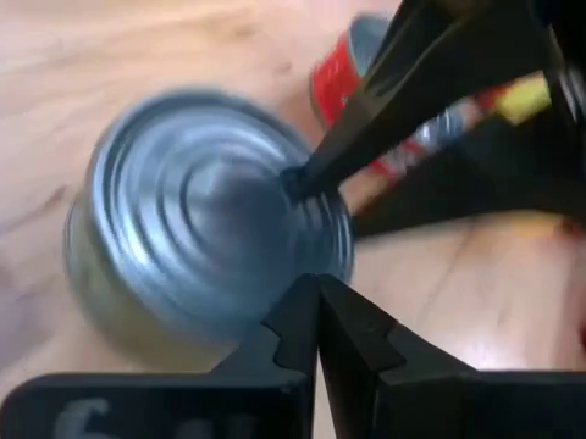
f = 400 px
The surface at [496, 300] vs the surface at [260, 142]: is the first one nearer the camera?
no
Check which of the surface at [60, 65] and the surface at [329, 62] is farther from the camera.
the surface at [329, 62]
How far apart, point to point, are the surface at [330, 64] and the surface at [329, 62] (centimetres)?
0.2 centimeters
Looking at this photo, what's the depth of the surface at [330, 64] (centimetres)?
19.9 centimeters
